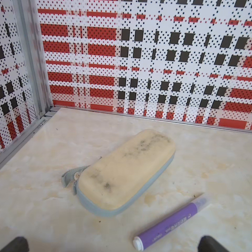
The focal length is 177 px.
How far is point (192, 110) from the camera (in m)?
0.485
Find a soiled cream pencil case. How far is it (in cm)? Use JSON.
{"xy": [126, 170], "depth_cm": 23.9}
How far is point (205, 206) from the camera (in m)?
0.250
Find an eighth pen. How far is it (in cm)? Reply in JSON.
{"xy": [171, 224], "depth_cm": 22.0}
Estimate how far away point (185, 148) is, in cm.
35.9
